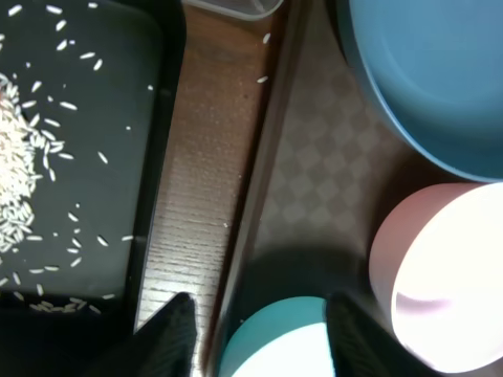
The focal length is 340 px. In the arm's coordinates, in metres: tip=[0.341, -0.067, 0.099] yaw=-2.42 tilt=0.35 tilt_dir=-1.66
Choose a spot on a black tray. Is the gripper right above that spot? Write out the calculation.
Black tray: pixel (4, 340)
Going straight down, the gripper lands at: (208, 207)
Offset right in the picture ≈ -0.107 m
Offset up in the picture ≈ -0.061 m
Picture right, in the arm's axes = (cos(yaw), sin(yaw)) = (cos(-2.42), sin(-2.42)) = (-0.751, -0.661)
Picture up, in the arm's axes = (-sin(yaw), cos(yaw)) = (0.661, -0.751)
Move = offset right · picture right + offset up · picture up = -0.107 · (-0.751, -0.661) + (-0.061) · (0.661, -0.751) = (0.040, 0.117) m
Target = tip + move = (0.341, -0.067) + (0.040, 0.117) = (0.381, 0.050) m
Length of the move = √(0.040² + 0.117²) = 0.124 m
Lined up (within 0.02 m)? 0.124 ≥ 0.02, so no
